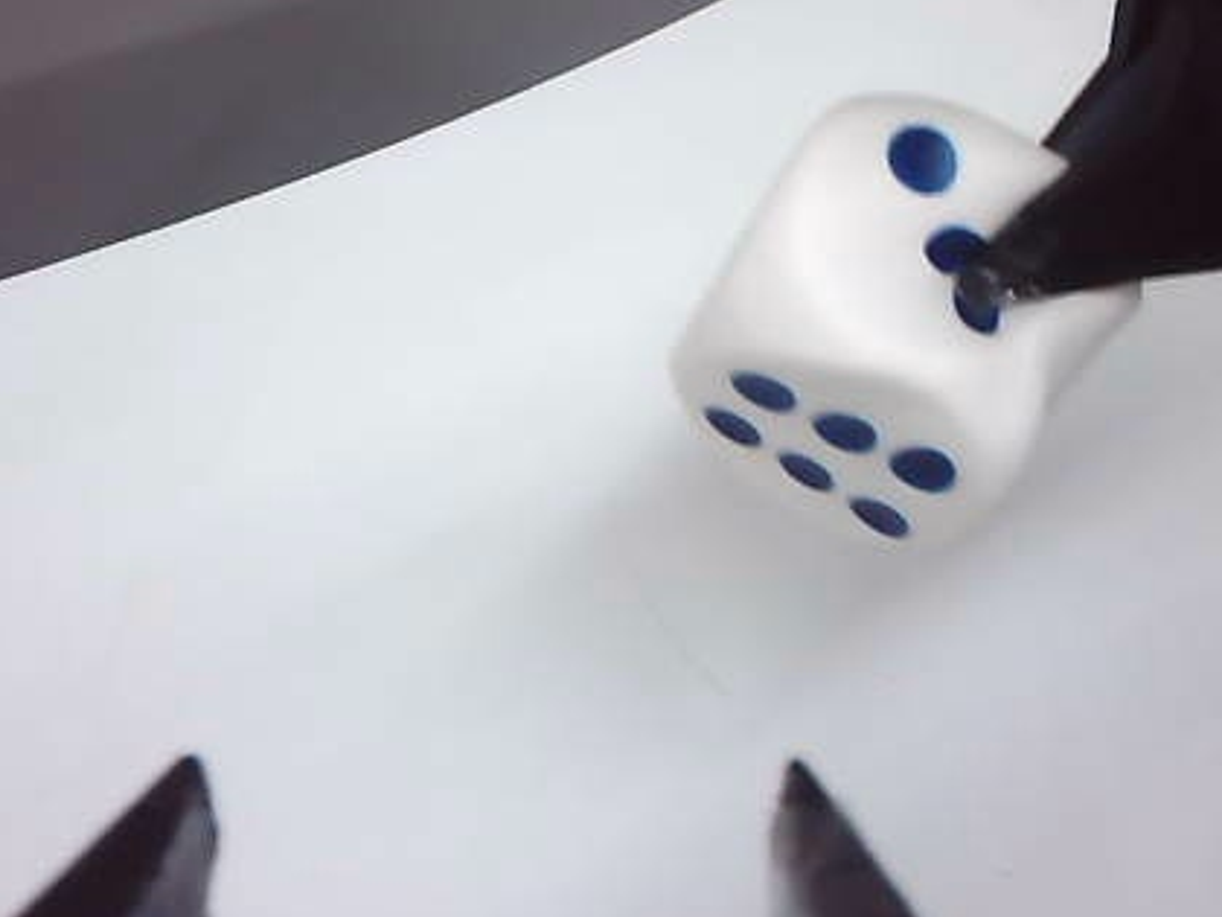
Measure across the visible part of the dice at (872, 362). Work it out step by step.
Actual size ≈ 10.4 cm
Endpoints: (780, 496), (1029, 138)
Size in pixels = √((1029 − 780)² + (496 − 138)²) = 436 px
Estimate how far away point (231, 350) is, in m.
0.435
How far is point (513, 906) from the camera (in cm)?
34.6
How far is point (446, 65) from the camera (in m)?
1.021
